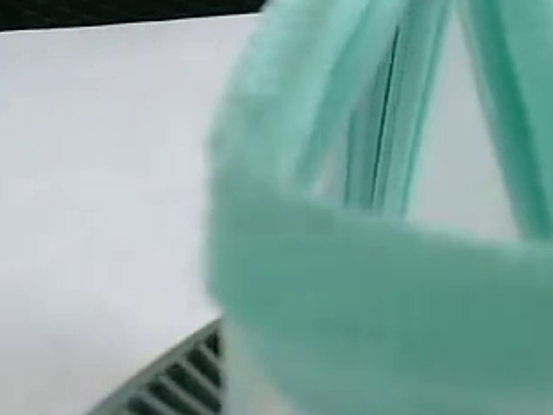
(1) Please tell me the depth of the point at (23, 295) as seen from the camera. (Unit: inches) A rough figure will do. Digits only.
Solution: 13
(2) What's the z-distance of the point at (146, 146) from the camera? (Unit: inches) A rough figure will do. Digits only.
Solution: 16
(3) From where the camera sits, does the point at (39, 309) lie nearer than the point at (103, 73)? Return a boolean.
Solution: True
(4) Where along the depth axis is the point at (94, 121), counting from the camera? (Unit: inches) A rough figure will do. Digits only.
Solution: 17
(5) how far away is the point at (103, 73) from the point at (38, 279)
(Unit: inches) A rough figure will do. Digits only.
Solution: 6
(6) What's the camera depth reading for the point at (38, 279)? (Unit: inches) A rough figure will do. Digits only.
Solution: 13
